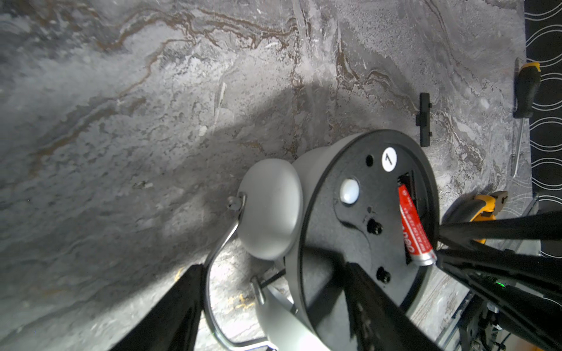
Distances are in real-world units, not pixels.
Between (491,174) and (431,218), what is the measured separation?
28.6cm

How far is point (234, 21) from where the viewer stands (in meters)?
0.115

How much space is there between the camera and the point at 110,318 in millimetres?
95

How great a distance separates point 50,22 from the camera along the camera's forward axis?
3.19 inches

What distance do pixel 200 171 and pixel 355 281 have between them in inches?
3.63

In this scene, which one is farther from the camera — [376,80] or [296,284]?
[376,80]

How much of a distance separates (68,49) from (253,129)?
0.089 m

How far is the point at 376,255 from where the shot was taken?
103 millimetres

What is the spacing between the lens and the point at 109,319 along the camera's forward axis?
0.095m

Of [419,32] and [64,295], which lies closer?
[64,295]

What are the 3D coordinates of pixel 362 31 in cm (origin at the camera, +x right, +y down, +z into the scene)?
(7.1, -10.5, 16.3)

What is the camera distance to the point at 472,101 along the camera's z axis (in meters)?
0.262

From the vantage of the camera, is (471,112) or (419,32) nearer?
(419,32)

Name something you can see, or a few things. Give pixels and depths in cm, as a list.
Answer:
- small black cover [424,119]: 20.9 cm

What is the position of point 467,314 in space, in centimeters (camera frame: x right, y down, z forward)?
(27.7, 20.3, 28.5)

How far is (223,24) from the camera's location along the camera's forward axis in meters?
0.112

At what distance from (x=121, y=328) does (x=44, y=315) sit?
0.101ft

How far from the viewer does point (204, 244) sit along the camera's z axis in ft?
0.373
